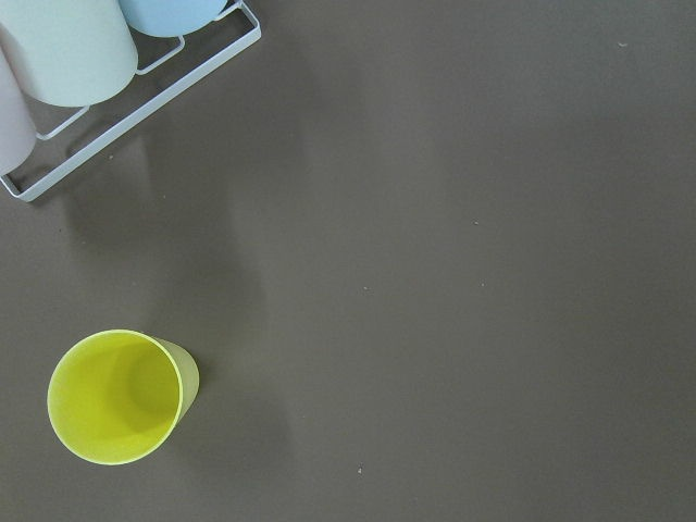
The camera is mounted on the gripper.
Depth reading at pixel (666, 332)? A rough figure will do. Tell me briefly. Around 392 mm.
what is distance of pixel (204, 276) to the camera
A rough figure will do. Tell me briefly. Estimated at 382 mm.
Can you tell how far pixel (177, 362) is from the camera? A rough figure will do. Tell me briefly. Roughly 303 mm from the viewpoint.
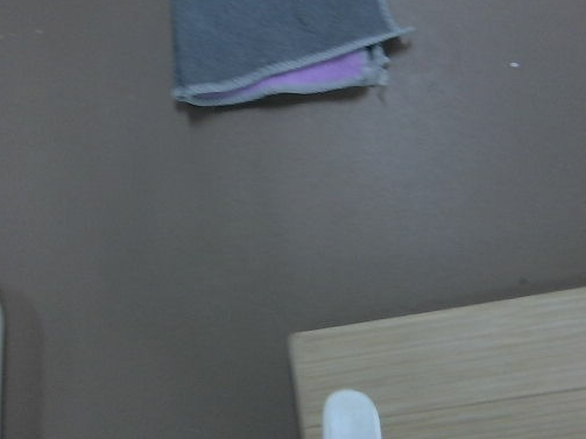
Depth reading at pixel (571, 295)? A rough figure will do. Tell me briefly. Around 239 mm.
what is distance of pixel (498, 285) to the camera
A rough figure will do. Tell me briefly. Estimated at 259 mm.
Can you tell how far pixel (494, 167) is from the camera? A rough figure will do. Tell me briefly. Roughly 280 mm from the viewpoint.
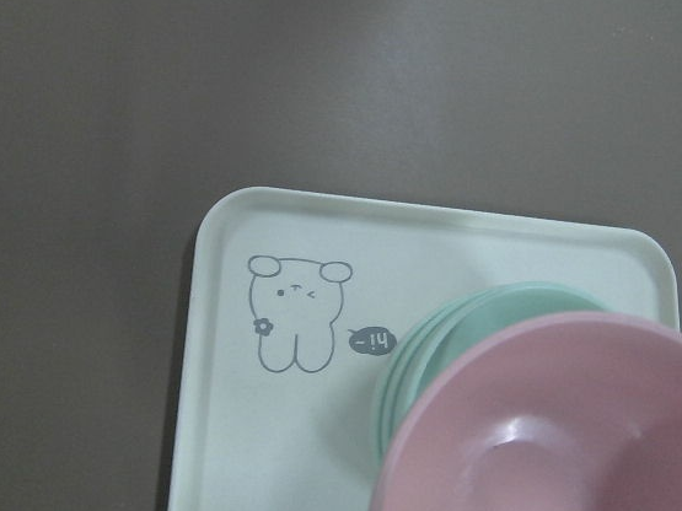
Depth reading at pixel (282, 304)? A rough figure will do. Tell me briefly. Around 312 mm.
what is distance of pixel (162, 305) to the camera
A rough figure will do. Tell me briefly. Estimated at 297 mm.
Can you tell how far pixel (232, 150) is from the camera? A rough figure will do. Tell me briefly. Roughly 322 mm from the viewpoint.
